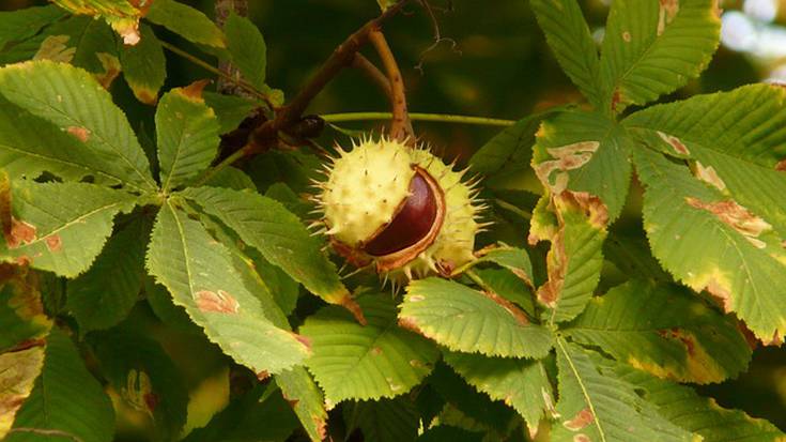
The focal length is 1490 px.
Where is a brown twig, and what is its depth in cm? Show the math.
Pixel: (395, 88)
Endpoints: (378, 28), (406, 138)
Span in pixels = sqrt((406 - 378)^2 + (138 - 28)^2) = 114 px
Actual span: about 4.3 cm
Depth = focal length * actual span / span in pixels = 1490 * 4.3 / 114 = 56.2 cm
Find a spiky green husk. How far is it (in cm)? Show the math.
Pixel: (384, 191)
Endpoints: (328, 171), (474, 238)
Span in pixels = sqrt((474 - 328)^2 + (238 - 171)^2) = 161 px
Actual span: about 5.7 cm
Depth = focal length * actual span / span in pixels = 1490 * 5.7 / 161 = 52.8 cm
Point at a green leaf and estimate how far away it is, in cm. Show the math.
Pixel: (664, 334)
Endpoints: (585, 313), (750, 357)
Span in pixels = sqrt((750 - 585)^2 + (357 - 313)^2) = 171 px
Actual span: about 6.1 cm
Depth = focal length * actual span / span in pixels = 1490 * 6.1 / 171 = 53.2 cm
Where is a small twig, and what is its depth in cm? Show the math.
Pixel: (418, 117)
Endpoints: (320, 117), (514, 121)
Span in pixels = sqrt((514 - 320)^2 + (121 - 117)^2) = 194 px
Actual span: about 7.9 cm
Depth = focal length * actual span / span in pixels = 1490 * 7.9 / 194 = 60.7 cm
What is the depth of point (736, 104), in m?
0.550
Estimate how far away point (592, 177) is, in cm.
53.4
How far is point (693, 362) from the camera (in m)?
0.531
